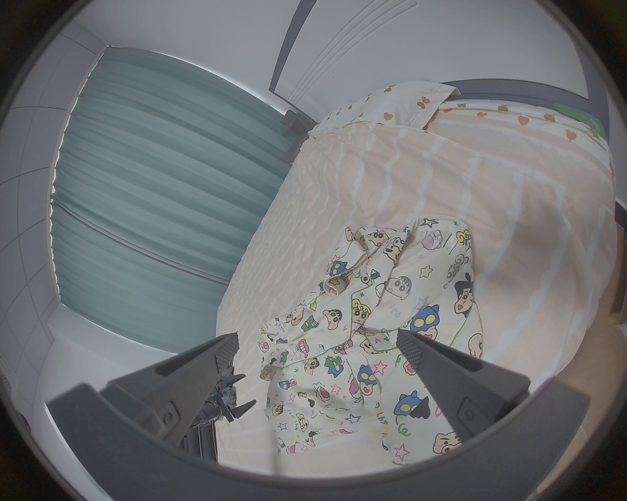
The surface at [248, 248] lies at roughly 131.6 centimetres from the camera.
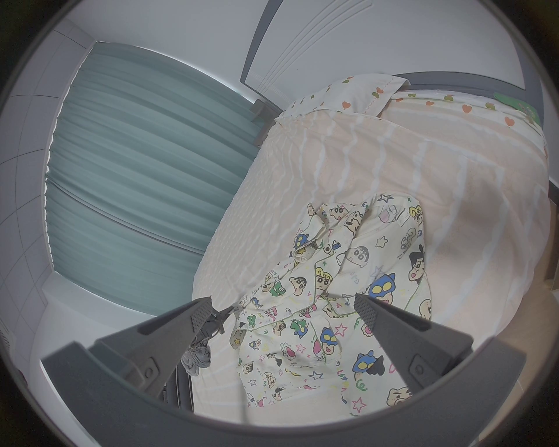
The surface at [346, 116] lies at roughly 29.1 centimetres from the camera.
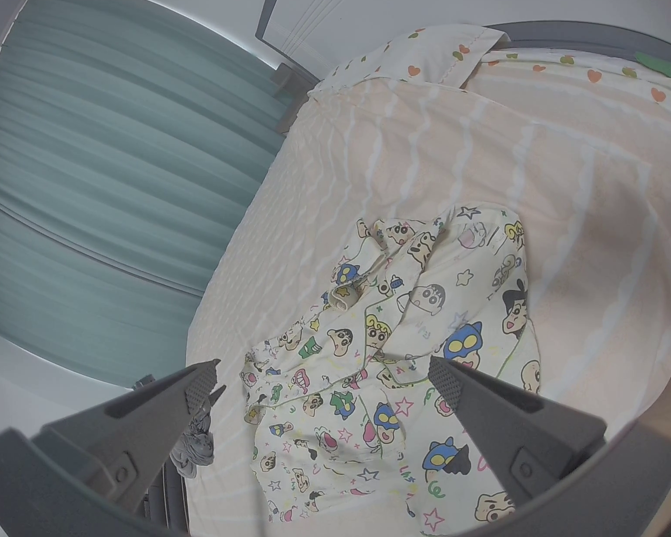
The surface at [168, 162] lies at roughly 110.4 centimetres from the camera.
